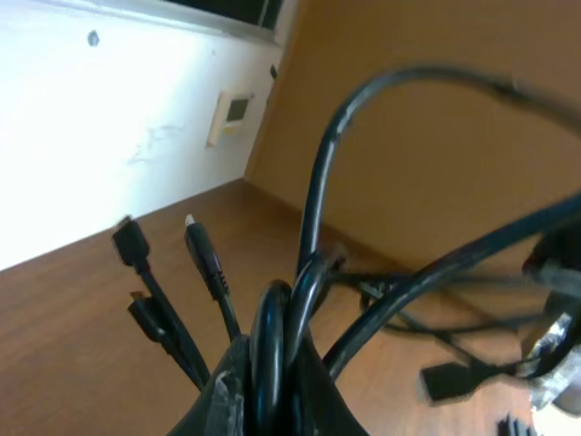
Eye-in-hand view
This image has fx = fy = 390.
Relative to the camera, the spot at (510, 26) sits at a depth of 0.789 meters.
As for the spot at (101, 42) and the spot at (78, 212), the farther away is the spot at (78, 212).
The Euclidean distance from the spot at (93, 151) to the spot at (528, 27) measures 0.837 meters.
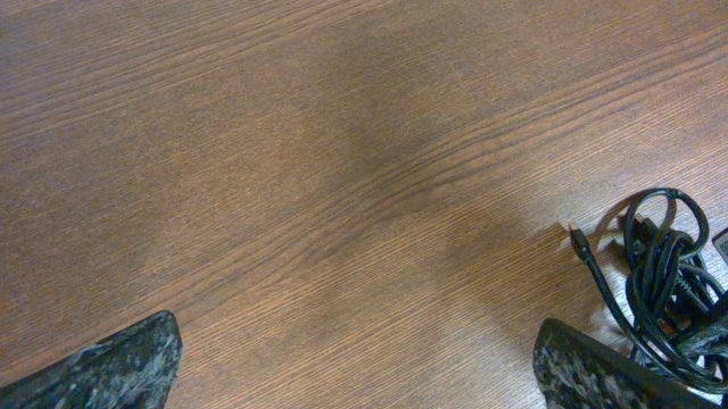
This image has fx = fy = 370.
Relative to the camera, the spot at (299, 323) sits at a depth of 0.257 meters.
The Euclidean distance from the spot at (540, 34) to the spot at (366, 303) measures 0.271 meters.
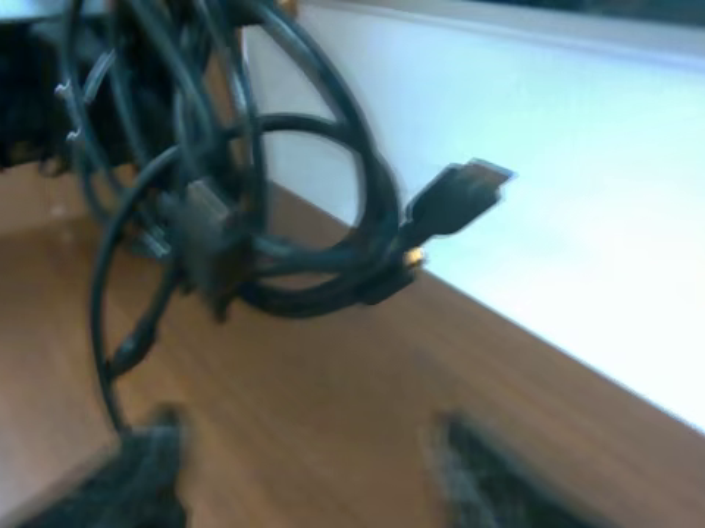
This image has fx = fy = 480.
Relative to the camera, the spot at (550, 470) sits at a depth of 0.508 meters.
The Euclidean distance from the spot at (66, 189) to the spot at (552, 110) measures 0.794 meters.
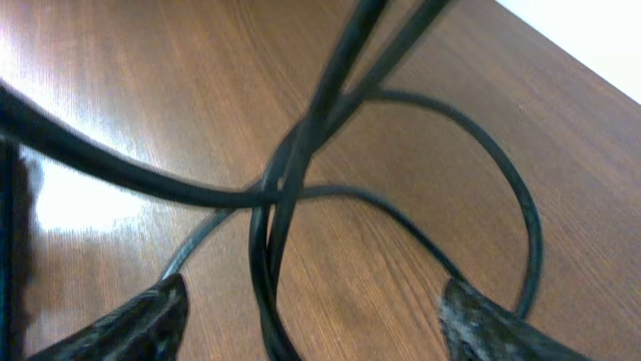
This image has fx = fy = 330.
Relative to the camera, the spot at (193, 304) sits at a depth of 0.296 meters.
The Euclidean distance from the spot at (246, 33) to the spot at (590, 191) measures 0.502 meters.
